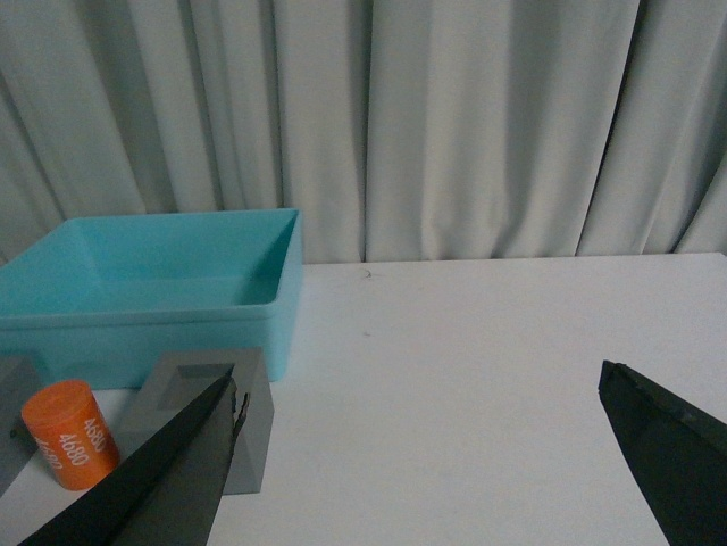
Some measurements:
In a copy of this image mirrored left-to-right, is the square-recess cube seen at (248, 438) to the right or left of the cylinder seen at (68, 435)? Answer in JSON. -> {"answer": "left"}
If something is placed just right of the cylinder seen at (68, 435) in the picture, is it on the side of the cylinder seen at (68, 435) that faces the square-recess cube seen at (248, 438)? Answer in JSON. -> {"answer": "yes"}
